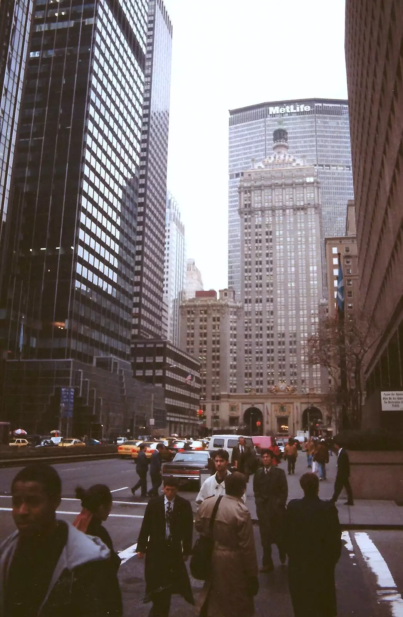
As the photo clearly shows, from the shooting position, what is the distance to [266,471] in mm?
9141

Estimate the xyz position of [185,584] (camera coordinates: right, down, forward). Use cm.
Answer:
(-17, 303, 551)

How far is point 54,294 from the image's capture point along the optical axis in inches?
3019

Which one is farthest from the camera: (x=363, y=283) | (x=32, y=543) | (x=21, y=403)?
(x=21, y=403)

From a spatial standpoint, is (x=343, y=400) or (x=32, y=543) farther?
(x=343, y=400)

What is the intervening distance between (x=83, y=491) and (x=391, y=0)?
1240 inches

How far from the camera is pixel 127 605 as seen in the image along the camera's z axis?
253 inches

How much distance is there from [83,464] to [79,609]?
108 feet

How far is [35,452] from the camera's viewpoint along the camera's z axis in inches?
1443

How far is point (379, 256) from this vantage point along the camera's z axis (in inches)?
1521

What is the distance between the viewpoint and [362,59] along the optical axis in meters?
41.9

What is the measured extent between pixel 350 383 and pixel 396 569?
44.3 metres

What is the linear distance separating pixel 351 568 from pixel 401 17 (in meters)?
26.2

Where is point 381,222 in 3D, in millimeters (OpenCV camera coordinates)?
(12910, -6144, 36031)

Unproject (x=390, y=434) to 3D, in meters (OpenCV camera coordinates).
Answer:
(6.38, 4.24, 17.02)

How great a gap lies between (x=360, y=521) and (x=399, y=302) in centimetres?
1800

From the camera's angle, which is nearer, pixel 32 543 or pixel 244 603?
pixel 32 543

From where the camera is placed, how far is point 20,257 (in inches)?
3125

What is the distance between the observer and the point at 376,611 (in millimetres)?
6281

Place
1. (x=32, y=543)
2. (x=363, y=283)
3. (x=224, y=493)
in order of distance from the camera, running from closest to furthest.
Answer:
(x=32, y=543), (x=224, y=493), (x=363, y=283)

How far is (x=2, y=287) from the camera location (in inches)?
2820

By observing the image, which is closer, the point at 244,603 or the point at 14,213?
the point at 244,603

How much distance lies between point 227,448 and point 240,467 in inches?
517
